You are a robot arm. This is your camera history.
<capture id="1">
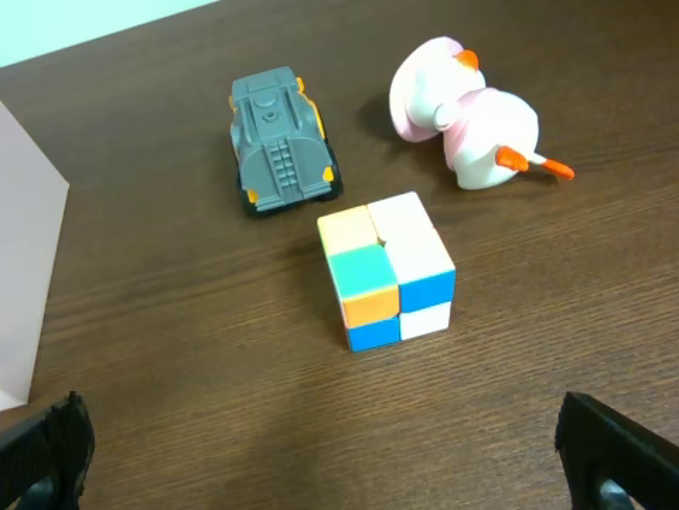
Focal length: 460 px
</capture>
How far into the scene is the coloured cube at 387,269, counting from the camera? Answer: 198 millimetres
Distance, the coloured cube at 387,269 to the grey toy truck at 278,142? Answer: 94 millimetres
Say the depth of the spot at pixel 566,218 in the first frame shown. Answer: 265 millimetres
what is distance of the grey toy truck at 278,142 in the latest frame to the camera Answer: 241 millimetres
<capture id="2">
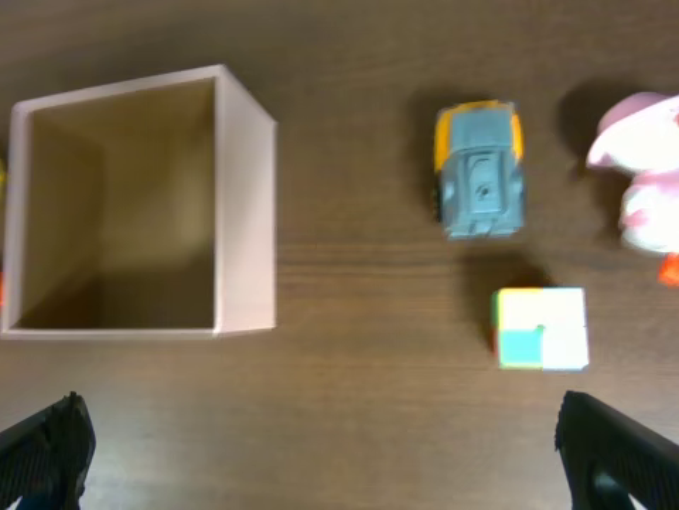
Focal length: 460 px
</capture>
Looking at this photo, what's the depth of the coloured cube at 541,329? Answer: 302 millimetres
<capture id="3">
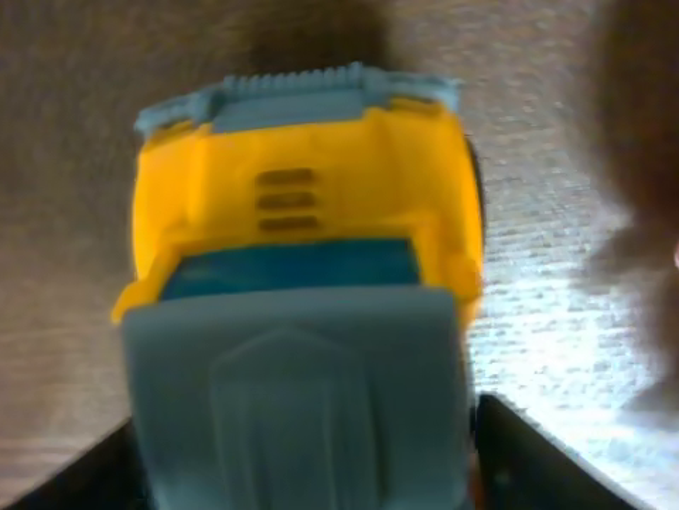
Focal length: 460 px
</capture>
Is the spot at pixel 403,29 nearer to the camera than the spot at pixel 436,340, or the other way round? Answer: the spot at pixel 436,340
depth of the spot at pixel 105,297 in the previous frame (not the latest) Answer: 425 millimetres
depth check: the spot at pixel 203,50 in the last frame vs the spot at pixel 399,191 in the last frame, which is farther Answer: the spot at pixel 203,50 in the last frame
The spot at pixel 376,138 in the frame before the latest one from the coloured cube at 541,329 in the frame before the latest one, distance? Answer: 199 millimetres
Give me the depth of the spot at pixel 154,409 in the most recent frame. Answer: 63 millimetres
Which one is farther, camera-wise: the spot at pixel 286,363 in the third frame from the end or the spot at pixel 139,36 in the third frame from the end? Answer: the spot at pixel 139,36 in the third frame from the end
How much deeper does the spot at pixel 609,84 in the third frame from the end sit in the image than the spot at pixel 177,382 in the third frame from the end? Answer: 101 millimetres
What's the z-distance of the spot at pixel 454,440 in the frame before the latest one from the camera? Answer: 351 millimetres
